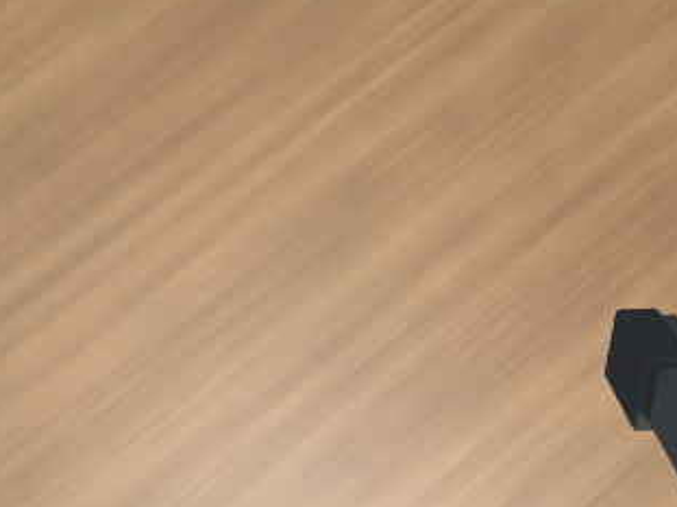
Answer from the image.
Operator: The surface at (59, 357) vs the surface at (482, 207): is the first one farther from the camera?
Robot: no
Operator: What's the camera depth reading for the surface at (262, 355)? No need to be exact.
Robot: 23 cm
Operator: Give the depth of the surface at (512, 27) relative to the camera. No need to be exact.
Robot: 23 cm
